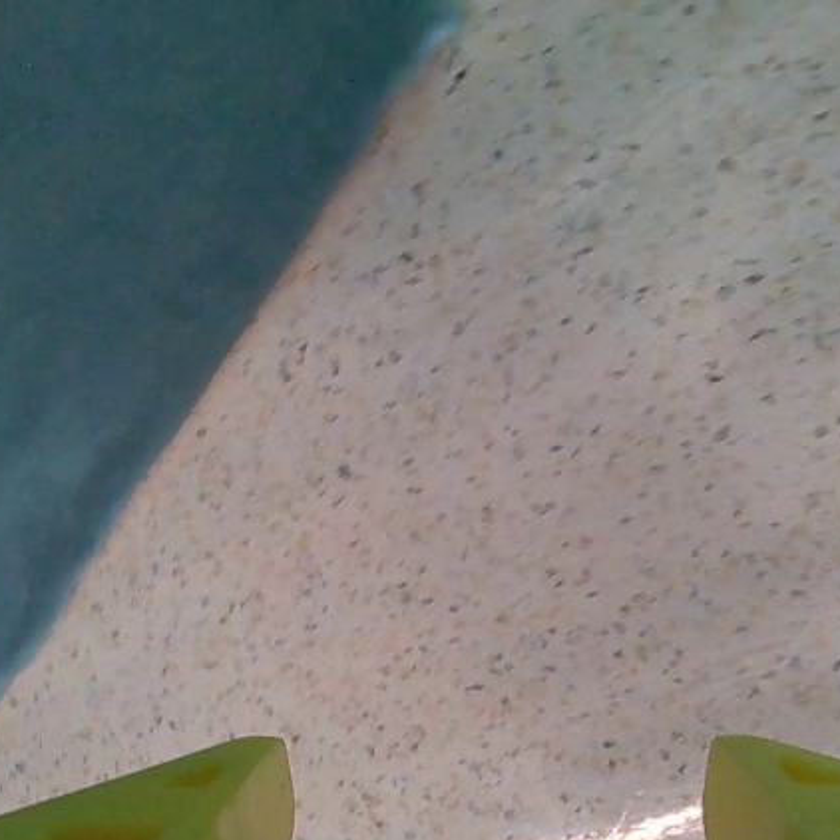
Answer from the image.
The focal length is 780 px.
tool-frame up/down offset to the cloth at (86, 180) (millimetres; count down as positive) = -53
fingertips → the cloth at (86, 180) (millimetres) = 214
